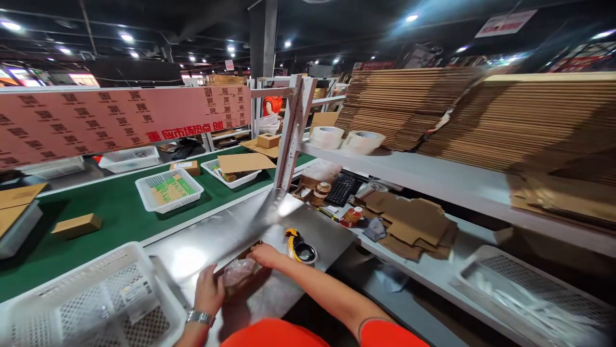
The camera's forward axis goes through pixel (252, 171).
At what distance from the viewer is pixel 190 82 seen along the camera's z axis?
1160 millimetres

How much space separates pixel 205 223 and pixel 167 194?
417mm

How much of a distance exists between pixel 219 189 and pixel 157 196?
41.0 centimetres

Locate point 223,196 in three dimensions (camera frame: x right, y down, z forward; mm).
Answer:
(-204, 233, 1084)

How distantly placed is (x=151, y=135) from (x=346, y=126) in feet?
2.660

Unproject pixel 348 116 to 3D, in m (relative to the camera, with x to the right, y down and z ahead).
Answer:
(0.448, -0.343, 0.702)

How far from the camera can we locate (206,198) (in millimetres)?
1057

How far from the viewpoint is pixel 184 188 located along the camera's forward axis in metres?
1.037

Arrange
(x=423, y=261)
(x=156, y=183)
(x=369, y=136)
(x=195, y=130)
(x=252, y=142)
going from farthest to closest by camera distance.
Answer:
1. (x=252, y=142)
2. (x=156, y=183)
3. (x=423, y=261)
4. (x=369, y=136)
5. (x=195, y=130)

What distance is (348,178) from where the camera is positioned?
1.279 m

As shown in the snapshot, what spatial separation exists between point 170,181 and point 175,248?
0.619m

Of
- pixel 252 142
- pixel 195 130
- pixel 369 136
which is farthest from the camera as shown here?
pixel 252 142

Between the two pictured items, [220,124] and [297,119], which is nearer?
[220,124]

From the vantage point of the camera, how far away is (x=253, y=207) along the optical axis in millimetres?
952

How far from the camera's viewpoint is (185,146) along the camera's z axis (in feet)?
6.061

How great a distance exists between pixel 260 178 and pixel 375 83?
0.902 metres

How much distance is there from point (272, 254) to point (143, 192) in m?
0.916

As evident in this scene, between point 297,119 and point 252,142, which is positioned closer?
point 297,119

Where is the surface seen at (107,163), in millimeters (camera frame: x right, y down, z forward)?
(-1237, -92, 1289)

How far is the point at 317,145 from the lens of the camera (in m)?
0.702

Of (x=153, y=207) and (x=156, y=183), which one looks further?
(x=156, y=183)

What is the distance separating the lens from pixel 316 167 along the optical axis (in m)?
1.067

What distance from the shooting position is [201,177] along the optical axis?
129.7 centimetres
